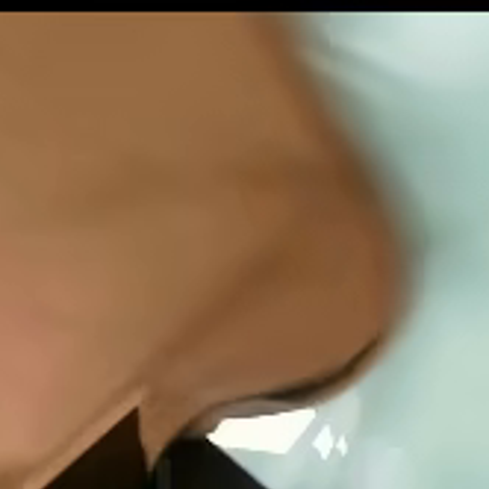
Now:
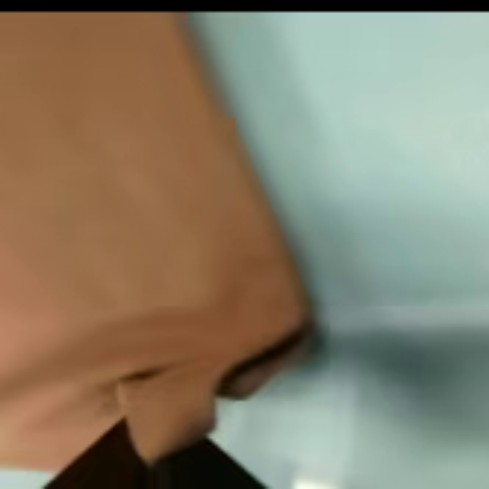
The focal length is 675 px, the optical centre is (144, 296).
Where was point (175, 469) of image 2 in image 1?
on the gripper
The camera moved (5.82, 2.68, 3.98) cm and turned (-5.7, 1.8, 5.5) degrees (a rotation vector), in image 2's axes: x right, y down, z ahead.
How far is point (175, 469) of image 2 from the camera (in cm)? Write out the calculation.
In image 1: it moves with the camera, so can't triangulate
Depth ≈ 14.9 cm
